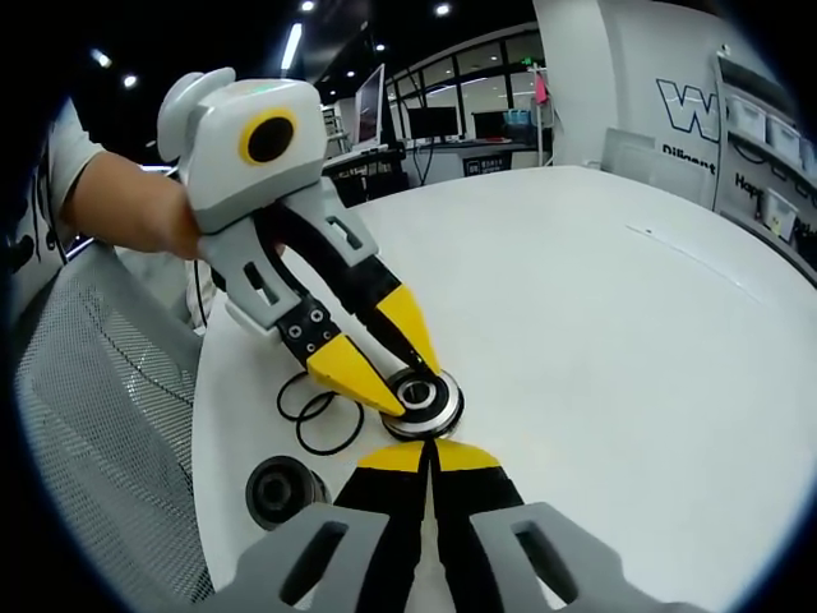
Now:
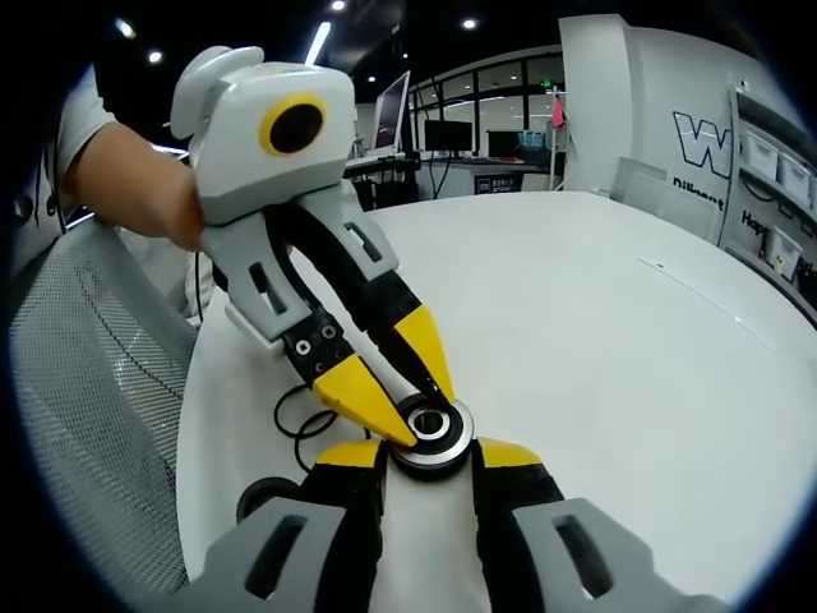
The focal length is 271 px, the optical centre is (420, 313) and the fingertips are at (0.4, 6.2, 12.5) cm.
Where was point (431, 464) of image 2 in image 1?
[420, 431]
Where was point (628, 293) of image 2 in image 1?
[615, 260]
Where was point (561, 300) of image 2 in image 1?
[545, 272]
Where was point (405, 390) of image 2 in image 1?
[394, 365]
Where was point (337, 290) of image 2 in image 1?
[326, 279]
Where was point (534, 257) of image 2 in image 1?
[519, 233]
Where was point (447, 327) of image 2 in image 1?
[430, 304]
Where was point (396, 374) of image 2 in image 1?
[384, 351]
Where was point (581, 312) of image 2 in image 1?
[566, 282]
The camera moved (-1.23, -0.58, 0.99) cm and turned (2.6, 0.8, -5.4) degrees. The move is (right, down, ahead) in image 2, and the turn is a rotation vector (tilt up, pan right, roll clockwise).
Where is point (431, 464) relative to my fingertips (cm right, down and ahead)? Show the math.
In image 1: (420, 431)
Lens distortion: too large to triangulate
Estimated depth ~ 10.3 cm
Right of the camera ~ 0.5 cm
Down from the camera ~ 6.5 cm
Offset = (right, down, depth) - fingertips = (0.5, 6.5, 10.3) - (0.4, 6.2, 12.5) = (0.1, 0.3, -2.2) cm
Between the fingers? yes
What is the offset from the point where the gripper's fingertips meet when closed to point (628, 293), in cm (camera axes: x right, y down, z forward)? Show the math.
In image 1: (615, 260)
Lens distortion: too large to triangulate
Estimated depth ~ 23.4 cm
Right of the camera ~ 23.1 cm
Down from the camera ~ -2.3 cm
Offset = (right, down, depth) - fingertips = (23.1, -2.3, 23.4) - (0.4, 6.2, 12.5) = (22.7, -8.5, 10.9) cm
Between the fingers? no
